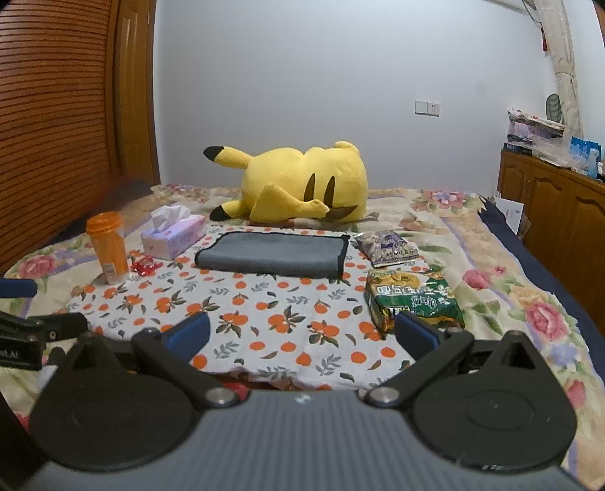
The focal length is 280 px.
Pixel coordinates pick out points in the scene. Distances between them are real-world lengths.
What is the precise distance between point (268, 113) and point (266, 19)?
2.376 feet

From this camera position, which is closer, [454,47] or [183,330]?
[183,330]

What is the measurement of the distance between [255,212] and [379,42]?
1522mm

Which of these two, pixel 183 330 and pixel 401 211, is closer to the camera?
pixel 183 330

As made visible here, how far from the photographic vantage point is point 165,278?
1.675ft

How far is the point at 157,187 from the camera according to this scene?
3.673ft

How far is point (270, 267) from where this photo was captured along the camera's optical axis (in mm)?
537

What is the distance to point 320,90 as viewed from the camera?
5.324ft

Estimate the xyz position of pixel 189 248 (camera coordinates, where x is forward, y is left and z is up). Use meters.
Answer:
(0.644, 0.279, 0.000)

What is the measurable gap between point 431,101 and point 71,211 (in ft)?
6.657

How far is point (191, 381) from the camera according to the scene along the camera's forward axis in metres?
0.060

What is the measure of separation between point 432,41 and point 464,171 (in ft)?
3.090

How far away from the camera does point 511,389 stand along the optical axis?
4.7 cm

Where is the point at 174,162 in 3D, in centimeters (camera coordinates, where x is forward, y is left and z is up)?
(198.4, 103.1, 68.4)

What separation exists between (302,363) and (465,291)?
36.6cm

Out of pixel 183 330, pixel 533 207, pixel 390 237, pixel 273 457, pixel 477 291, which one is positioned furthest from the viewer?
pixel 533 207

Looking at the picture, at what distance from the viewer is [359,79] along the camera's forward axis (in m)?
1.551

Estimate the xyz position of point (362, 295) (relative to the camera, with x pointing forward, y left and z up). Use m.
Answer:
(0.465, -0.098, -0.081)

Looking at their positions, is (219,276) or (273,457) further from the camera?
(219,276)

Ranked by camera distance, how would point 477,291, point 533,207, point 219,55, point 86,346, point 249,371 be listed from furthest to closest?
point 219,55 > point 533,207 > point 477,291 > point 249,371 > point 86,346

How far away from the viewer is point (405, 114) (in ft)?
5.247

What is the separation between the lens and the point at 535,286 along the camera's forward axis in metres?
0.494

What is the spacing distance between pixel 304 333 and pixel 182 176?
202.6 cm
